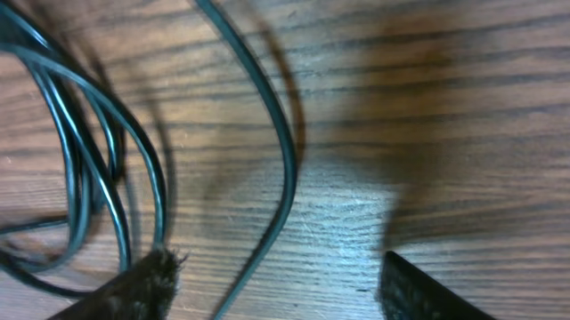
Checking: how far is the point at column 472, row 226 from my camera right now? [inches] 3.6 inches.
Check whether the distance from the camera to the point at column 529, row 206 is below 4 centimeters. No.
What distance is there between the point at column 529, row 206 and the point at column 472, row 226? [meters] 0.016 meters.
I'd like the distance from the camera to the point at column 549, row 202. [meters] 0.082 meters.
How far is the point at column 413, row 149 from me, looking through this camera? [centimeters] 8.5 centimeters.
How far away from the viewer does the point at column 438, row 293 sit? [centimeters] 6.6 centimeters.
